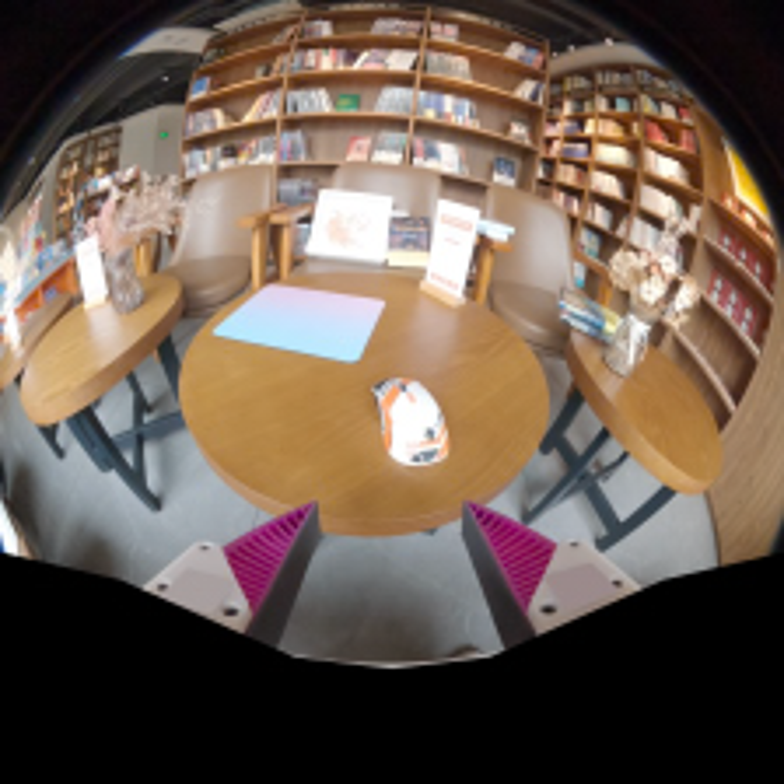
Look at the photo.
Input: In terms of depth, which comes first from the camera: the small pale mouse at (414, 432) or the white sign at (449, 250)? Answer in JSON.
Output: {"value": "small pale mouse"}
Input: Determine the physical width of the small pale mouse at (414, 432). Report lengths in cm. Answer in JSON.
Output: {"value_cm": 6}
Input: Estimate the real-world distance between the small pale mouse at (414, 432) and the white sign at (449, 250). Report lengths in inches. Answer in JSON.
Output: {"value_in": 17}
